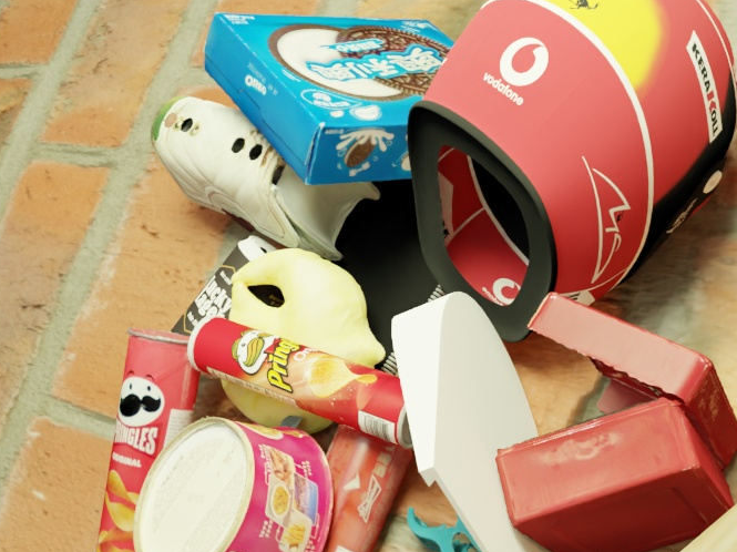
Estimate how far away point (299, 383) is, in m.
0.800
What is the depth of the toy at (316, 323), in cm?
89.5
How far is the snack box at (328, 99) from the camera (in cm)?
88.2
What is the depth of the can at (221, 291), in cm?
95.8
